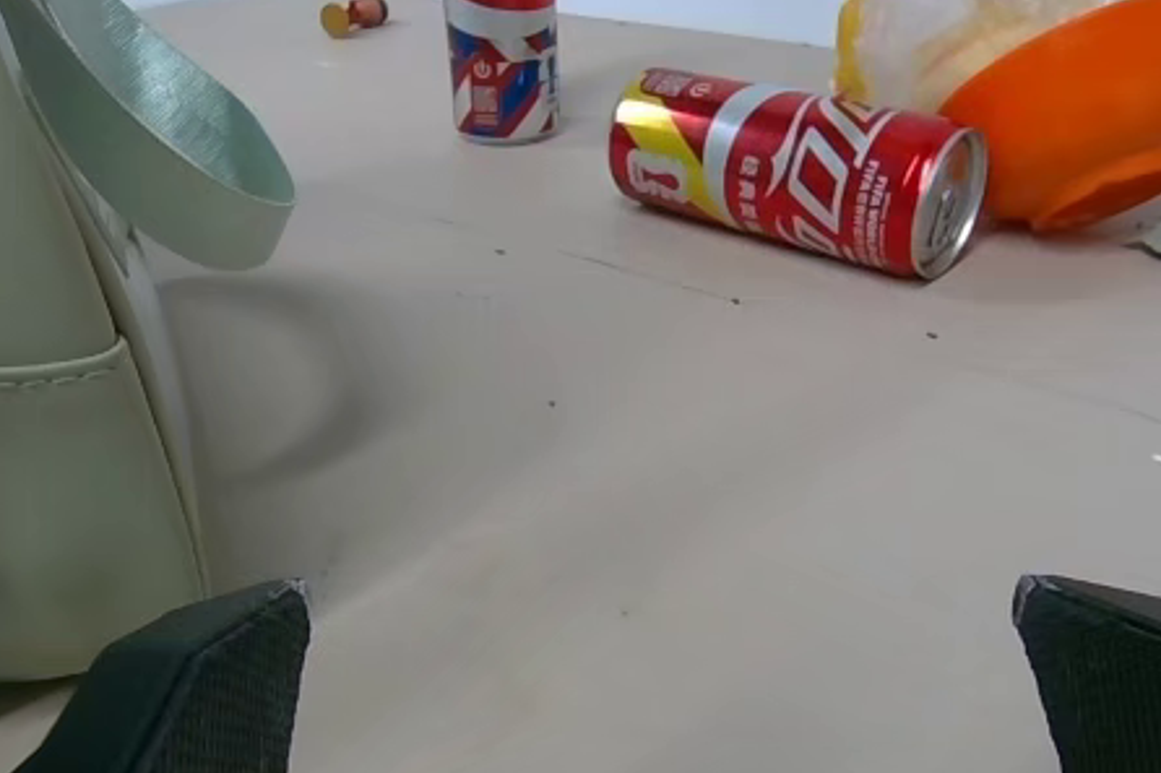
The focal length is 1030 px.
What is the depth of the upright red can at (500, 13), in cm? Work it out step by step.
True span ~ 5.2 cm
Opposite edges: (447, 15), (556, 11)
Span in the image = sqrt((556 - 447)**2 + (15 - 11)**2) = 109 px
Distance = focal length * true span / span in the image = 1030 * 5.2 / 109 = 49.1 cm
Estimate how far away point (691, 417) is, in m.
0.290
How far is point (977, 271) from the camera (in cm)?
35.5
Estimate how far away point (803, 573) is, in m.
0.231
